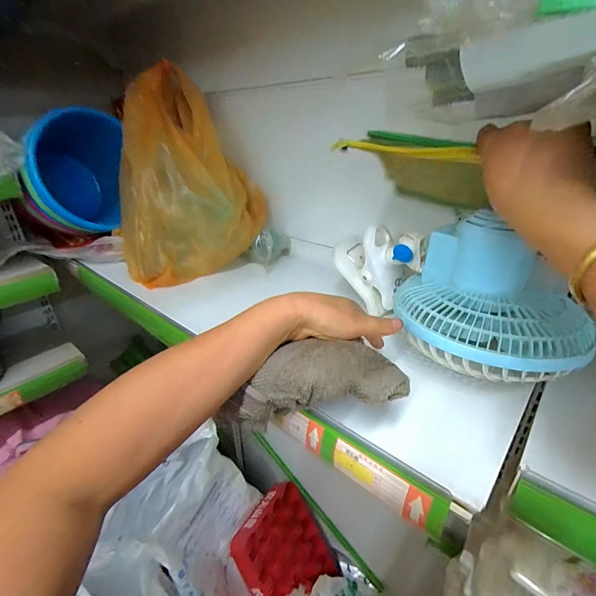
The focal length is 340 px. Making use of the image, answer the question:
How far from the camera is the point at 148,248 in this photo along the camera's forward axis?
62.4 centimetres

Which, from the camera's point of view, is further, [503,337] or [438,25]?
[503,337]

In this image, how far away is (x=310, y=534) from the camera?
1.185 meters

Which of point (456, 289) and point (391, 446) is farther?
point (456, 289)

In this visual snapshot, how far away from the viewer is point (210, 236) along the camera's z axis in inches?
24.57

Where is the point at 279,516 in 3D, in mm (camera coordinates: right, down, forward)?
(-61, 719, 1112)

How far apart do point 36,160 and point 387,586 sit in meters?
1.462

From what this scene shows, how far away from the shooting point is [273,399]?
0.297 metres

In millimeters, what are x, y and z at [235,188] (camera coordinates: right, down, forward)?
(-118, -207, 640)

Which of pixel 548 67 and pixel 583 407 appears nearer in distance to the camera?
pixel 548 67

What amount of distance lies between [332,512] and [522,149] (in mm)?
1307

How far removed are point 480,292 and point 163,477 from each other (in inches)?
45.02

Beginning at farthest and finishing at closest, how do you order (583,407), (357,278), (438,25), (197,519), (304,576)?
(304,576) > (197,519) > (357,278) > (583,407) > (438,25)

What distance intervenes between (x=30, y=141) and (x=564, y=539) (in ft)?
2.951

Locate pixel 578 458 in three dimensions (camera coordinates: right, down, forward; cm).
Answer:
(25.5, 14.6, 30.7)

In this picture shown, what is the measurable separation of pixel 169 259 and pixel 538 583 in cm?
64.4

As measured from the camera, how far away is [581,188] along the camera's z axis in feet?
0.798

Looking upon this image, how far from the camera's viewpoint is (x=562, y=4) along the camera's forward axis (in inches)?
8.42

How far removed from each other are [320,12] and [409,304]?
3.540ft

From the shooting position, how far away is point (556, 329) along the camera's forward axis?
1.086 feet

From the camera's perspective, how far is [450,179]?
1.534 ft

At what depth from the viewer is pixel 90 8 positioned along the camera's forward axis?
87.0 cm

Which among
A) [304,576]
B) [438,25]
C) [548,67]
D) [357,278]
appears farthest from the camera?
[304,576]
